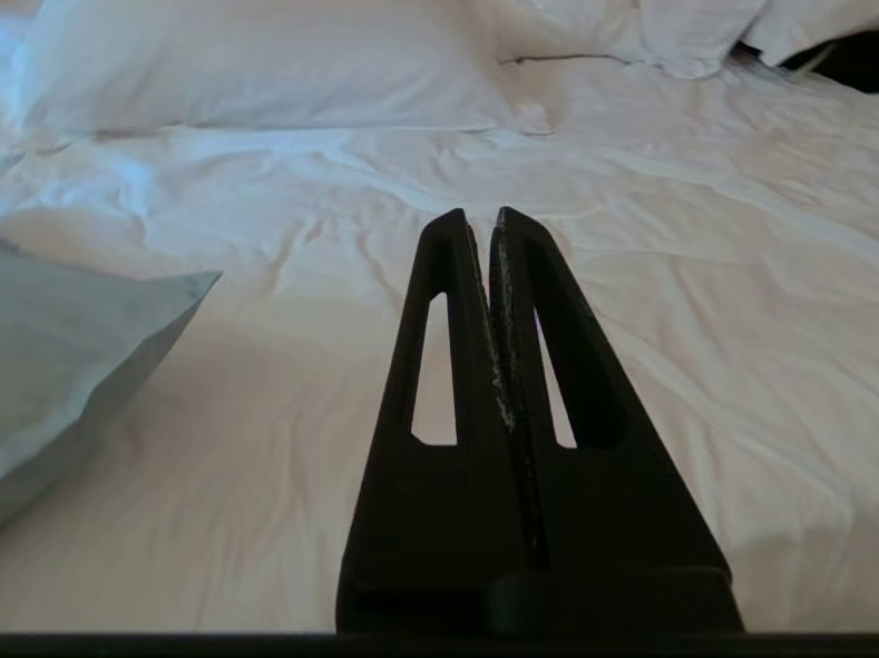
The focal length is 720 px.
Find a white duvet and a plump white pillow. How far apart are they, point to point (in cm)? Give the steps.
White duvet: at (857, 258), depth ≈ 68.5 cm
Plump white pillow: at (178, 38), depth ≈ 104.1 cm
Difference across the image ≈ 84.2 cm
Depth difference = 104.1 - 68.5 = 35.6 cm
Distance = √(difference across the image² + depth difference²) = √(84.2² + 35.6²) = 91.4 cm
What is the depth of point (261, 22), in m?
1.06
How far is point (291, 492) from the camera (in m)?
0.47
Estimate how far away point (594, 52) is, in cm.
134.1
